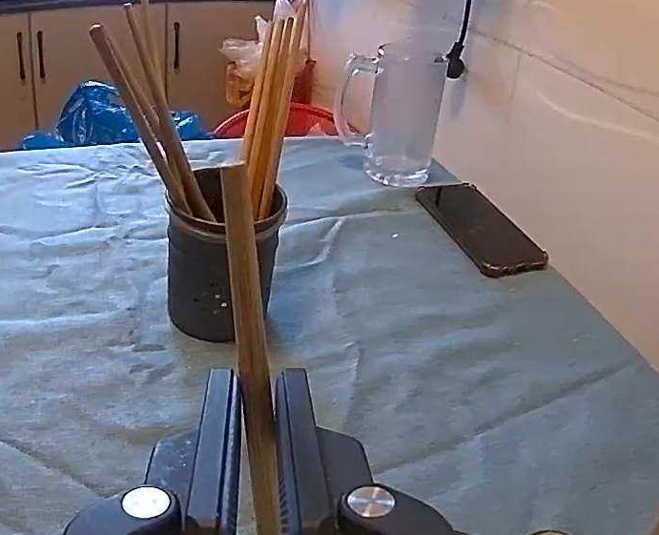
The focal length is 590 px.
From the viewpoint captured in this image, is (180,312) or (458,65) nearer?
(180,312)

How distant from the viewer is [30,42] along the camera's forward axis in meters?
1.293

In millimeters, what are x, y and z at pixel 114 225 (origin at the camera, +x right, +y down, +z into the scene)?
(-198, -38, 517)

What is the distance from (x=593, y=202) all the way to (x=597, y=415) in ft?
1.135

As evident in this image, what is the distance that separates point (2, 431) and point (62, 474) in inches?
2.07

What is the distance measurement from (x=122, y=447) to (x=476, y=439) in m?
0.223

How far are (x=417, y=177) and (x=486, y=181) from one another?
218 millimetres

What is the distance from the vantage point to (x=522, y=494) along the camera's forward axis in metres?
0.332

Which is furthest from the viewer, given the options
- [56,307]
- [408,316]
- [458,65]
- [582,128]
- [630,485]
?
[458,65]

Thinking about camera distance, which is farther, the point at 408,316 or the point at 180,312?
the point at 408,316

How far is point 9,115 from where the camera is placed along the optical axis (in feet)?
4.491

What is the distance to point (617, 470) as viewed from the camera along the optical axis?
352 millimetres

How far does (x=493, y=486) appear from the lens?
335 millimetres

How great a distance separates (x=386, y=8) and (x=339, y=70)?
0.250 meters

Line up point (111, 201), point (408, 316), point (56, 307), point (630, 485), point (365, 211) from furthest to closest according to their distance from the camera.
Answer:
point (365, 211), point (111, 201), point (408, 316), point (56, 307), point (630, 485)

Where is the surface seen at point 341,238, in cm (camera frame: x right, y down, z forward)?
(1.2, -2.7, 55.5)

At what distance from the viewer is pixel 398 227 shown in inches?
23.21

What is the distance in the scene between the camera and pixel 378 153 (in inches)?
26.46

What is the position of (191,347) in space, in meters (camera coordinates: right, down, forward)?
(-0.097, 0.057, 0.404)

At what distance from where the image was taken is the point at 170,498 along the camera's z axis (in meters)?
0.077

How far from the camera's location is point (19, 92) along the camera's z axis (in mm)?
1348

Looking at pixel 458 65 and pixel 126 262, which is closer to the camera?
pixel 126 262

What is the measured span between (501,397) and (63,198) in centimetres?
44.8
